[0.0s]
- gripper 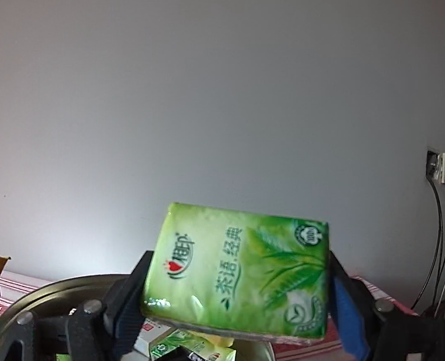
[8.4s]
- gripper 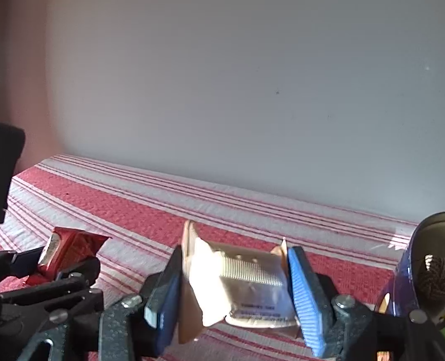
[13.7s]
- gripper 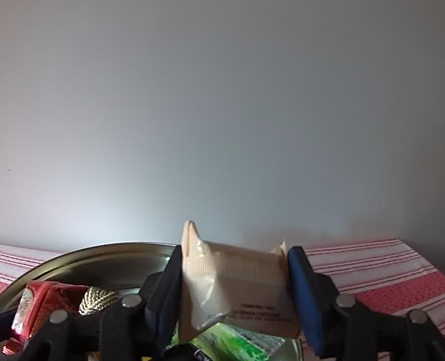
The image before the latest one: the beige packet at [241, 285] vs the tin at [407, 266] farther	The tin
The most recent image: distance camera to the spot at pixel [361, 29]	29 centimetres
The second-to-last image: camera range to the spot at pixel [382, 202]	29 centimetres
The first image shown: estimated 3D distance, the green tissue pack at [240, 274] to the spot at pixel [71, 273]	39 centimetres
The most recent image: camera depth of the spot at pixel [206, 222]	35 centimetres
